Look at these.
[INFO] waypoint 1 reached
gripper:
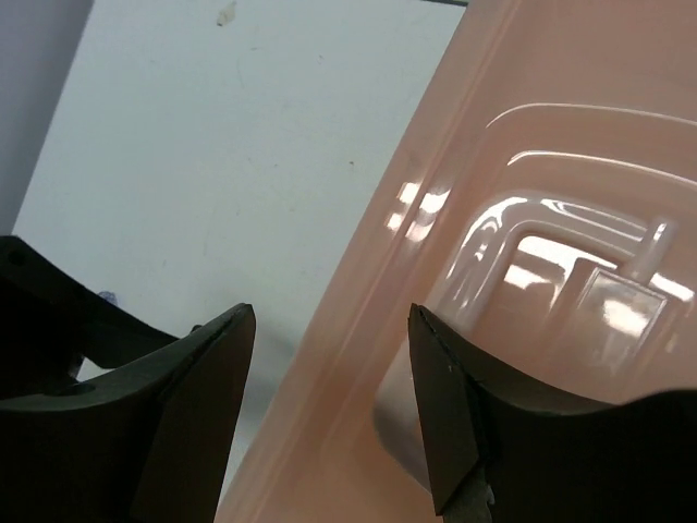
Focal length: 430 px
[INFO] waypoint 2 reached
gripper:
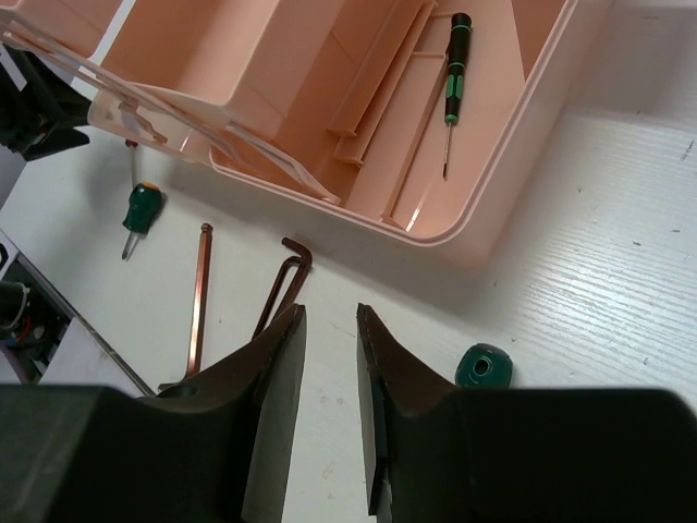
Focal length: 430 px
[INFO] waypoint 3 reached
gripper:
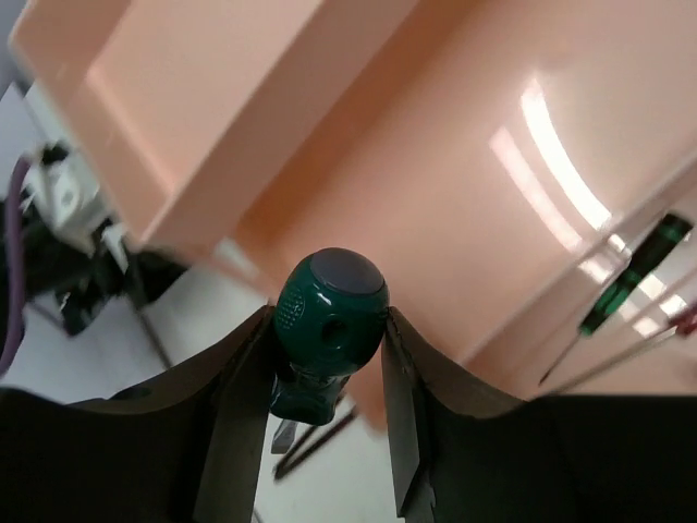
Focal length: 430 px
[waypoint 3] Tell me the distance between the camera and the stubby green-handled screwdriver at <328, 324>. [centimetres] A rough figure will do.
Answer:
About 12 cm.
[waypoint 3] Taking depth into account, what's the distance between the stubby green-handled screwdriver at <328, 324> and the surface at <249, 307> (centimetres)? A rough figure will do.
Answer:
About 34 cm.
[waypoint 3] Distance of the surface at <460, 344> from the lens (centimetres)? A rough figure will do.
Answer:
About 22 cm.
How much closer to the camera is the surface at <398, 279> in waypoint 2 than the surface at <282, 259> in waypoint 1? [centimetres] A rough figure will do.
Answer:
9 cm.
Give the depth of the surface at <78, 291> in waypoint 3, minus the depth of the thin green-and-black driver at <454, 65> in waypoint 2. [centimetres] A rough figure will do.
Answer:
18 cm.
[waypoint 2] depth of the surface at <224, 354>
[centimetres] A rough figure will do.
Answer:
About 41 cm.
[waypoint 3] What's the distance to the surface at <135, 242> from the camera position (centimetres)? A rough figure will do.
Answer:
About 18 cm.
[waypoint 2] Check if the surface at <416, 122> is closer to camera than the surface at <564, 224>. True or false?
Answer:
False.
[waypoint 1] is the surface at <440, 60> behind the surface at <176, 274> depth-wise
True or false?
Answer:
False.
